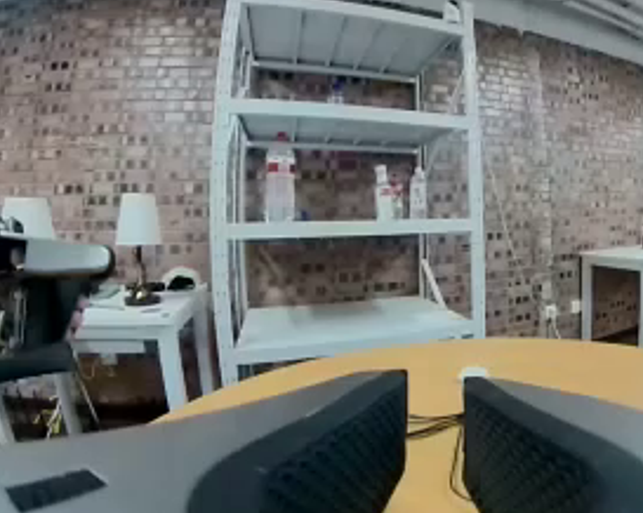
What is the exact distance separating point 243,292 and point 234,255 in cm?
17.6

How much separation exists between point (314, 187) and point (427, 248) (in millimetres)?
661

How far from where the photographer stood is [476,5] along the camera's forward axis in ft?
5.637

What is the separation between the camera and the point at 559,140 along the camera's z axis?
5.987 ft

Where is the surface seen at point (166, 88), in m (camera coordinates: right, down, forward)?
(-0.824, -0.807, 1.733)

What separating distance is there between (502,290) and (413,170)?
34.74 inches

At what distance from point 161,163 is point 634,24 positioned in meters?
3.173

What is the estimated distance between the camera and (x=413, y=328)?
51.01 inches

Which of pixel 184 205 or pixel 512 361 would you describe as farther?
pixel 184 205

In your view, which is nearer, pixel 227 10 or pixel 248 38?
pixel 227 10

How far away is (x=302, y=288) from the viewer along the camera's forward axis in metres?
1.831

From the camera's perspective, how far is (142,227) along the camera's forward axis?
1207mm

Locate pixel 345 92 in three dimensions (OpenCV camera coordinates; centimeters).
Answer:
(8.8, -83.9, 175.3)

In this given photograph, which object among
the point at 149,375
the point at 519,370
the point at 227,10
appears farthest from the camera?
the point at 149,375

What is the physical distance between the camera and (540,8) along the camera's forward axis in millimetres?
1721

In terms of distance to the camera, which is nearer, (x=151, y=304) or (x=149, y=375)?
(x=151, y=304)

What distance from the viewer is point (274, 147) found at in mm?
1248

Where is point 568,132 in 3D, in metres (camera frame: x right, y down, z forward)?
(1.555, -0.791, 1.823)

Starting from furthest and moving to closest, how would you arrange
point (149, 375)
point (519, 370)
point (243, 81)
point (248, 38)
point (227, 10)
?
1. point (149, 375)
2. point (243, 81)
3. point (248, 38)
4. point (227, 10)
5. point (519, 370)

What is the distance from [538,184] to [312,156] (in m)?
1.350

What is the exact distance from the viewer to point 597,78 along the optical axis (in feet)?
5.891

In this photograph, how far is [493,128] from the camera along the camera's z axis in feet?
5.921

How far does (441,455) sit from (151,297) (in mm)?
1131
